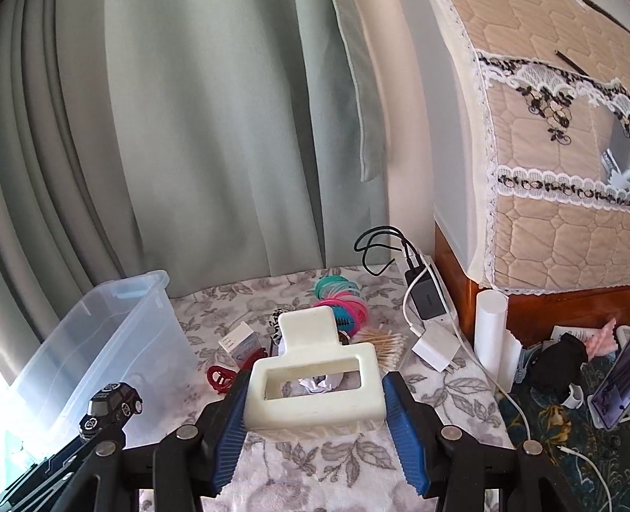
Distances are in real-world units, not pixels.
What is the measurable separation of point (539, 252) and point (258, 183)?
1.383ft

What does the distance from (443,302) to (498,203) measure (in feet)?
0.458

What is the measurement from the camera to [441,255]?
459 millimetres

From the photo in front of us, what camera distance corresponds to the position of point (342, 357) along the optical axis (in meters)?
0.107

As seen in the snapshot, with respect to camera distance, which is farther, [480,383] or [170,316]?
[170,316]

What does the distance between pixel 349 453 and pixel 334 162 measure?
0.400 meters

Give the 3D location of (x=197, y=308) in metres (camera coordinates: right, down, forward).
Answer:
(-0.242, 0.103, 0.555)

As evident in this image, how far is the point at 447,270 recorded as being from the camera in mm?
429

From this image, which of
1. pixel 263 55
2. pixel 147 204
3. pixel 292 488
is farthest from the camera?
pixel 147 204

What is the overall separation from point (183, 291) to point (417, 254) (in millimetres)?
499

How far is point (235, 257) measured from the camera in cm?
56.3

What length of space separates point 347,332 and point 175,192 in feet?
1.258

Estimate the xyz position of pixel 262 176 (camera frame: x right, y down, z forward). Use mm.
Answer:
(-83, -129, 449)

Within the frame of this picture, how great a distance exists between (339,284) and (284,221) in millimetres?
153

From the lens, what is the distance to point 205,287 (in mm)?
597

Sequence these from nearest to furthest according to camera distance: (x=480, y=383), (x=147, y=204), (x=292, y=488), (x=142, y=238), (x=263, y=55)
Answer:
(x=292, y=488) < (x=480, y=383) < (x=263, y=55) < (x=147, y=204) < (x=142, y=238)

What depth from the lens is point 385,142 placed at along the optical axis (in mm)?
436

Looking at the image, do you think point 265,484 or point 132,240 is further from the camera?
point 132,240

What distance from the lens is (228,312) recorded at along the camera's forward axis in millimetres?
521

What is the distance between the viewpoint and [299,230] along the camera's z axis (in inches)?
20.03

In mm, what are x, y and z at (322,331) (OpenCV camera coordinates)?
(3, 31, 115)

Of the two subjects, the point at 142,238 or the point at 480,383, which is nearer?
the point at 480,383

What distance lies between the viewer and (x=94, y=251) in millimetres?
496
